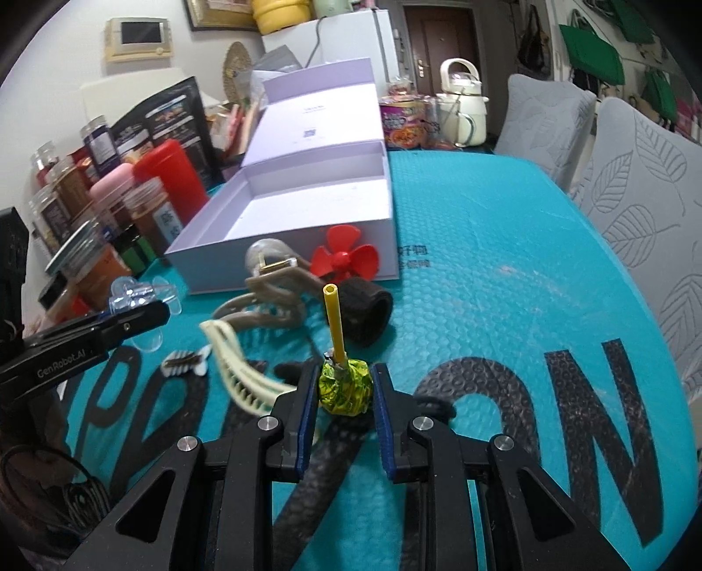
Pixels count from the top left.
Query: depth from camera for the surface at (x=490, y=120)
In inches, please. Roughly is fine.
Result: about 99 inches
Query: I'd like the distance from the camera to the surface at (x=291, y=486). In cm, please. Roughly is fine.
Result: about 13 centimetres
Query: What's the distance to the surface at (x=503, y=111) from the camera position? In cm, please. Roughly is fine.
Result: about 218 centimetres
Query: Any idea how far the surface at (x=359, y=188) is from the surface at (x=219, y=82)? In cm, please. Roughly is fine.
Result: about 65 centimetres
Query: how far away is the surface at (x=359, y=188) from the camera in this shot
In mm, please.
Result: about 348 millimetres
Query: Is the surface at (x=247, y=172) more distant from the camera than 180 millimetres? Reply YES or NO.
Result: YES
